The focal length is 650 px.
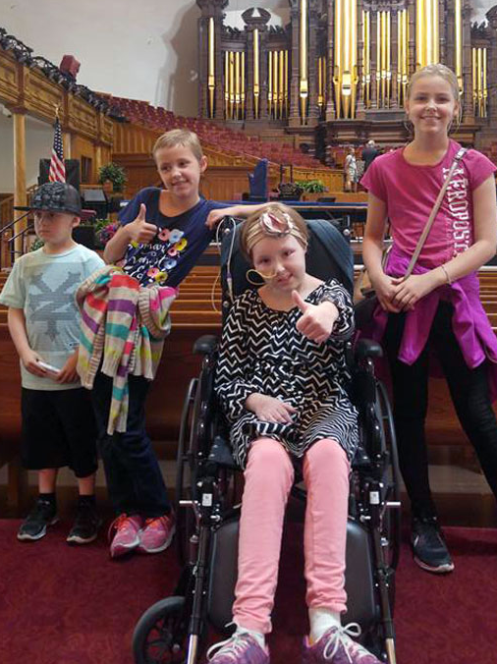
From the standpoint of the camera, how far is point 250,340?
1.61 m

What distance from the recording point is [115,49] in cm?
1272

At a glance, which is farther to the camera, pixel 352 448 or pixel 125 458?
pixel 125 458

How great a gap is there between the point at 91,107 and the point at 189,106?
135 inches

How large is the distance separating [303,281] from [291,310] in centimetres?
9

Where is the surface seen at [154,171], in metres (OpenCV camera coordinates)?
(-1.59, -2.72, 10.97)

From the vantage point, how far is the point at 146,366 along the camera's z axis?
1.80 metres

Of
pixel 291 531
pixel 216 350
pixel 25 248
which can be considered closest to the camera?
pixel 216 350

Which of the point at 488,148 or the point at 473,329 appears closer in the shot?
the point at 473,329

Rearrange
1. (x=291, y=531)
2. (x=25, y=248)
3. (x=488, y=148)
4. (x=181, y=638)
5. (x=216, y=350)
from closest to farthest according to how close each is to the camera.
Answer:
(x=181, y=638)
(x=216, y=350)
(x=291, y=531)
(x=25, y=248)
(x=488, y=148)

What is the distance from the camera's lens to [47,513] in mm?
2058

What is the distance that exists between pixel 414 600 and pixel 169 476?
122 centimetres

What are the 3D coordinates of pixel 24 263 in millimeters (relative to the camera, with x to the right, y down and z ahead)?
(-686, -209, 1986)

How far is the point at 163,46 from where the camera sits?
43.0ft

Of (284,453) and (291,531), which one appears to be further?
(291,531)

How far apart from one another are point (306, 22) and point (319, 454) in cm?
1324

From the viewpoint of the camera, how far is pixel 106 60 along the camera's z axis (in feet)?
41.6

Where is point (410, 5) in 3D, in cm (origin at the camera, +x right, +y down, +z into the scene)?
(320, -646, 1279)

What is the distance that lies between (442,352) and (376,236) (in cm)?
38

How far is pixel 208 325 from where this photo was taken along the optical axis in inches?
82.4

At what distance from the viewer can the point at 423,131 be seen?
67.3 inches

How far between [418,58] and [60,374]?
12780mm

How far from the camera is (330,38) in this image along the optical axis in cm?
1270
